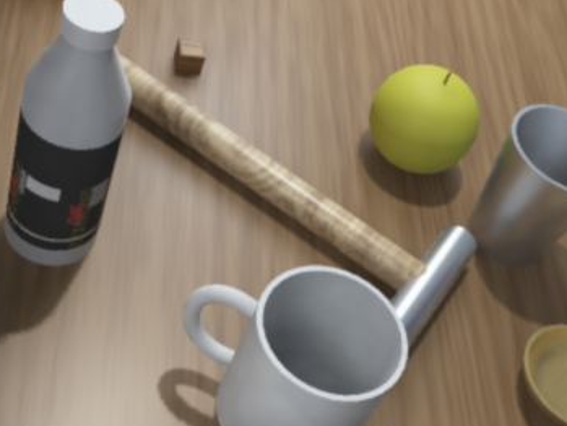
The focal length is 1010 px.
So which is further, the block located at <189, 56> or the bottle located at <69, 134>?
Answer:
the block
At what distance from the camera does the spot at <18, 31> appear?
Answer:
28.9 inches
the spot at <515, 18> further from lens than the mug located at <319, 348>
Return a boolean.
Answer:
true
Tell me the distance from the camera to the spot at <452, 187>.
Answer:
30.1 inches
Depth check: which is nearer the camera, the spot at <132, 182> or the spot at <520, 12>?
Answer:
the spot at <132, 182>
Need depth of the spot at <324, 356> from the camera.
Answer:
24.1 inches
